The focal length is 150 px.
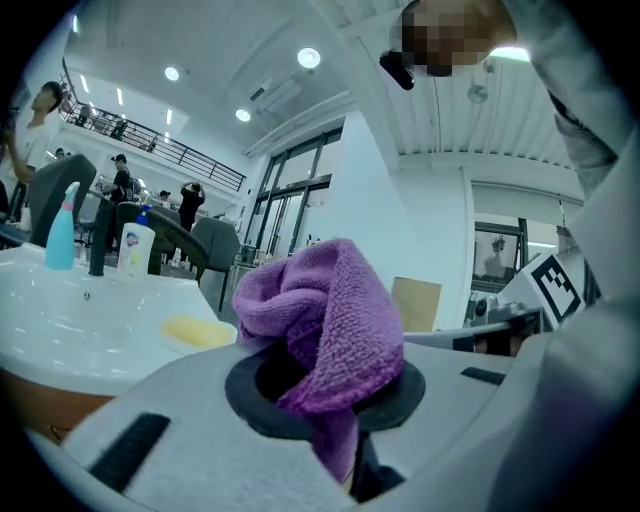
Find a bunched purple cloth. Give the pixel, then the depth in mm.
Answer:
[320,311], 81 mm

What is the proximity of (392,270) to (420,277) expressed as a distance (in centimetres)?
38.5

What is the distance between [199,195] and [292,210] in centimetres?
223.3

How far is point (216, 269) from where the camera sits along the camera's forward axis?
46.45 inches

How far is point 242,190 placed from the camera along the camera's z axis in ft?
17.11

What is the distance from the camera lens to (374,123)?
4.714 ft

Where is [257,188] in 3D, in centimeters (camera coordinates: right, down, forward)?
(-220.4, -235.3, 494.7)

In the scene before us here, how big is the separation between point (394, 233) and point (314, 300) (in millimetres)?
2279

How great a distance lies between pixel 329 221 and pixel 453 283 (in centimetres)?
218.3

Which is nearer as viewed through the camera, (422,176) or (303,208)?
(422,176)

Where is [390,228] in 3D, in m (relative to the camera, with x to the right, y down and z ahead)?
(1.056, -0.380, 2.100)

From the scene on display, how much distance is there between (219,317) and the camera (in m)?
1.11

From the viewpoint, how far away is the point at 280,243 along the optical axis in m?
3.87

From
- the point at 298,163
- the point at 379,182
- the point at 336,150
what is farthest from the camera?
the point at 298,163

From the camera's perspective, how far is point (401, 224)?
2.02 metres

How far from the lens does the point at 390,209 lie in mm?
2152

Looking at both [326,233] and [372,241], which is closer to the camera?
[372,241]

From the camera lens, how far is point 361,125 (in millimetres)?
2773
